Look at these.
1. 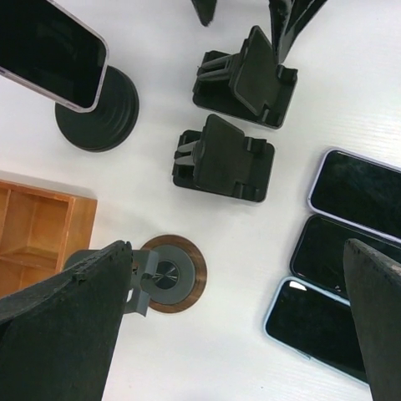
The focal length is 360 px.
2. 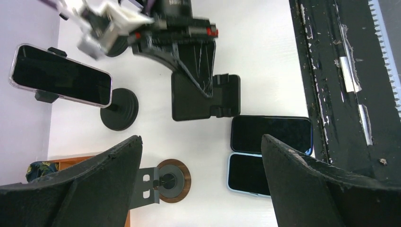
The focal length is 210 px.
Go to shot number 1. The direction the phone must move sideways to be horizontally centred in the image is left.
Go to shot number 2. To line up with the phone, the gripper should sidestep left.
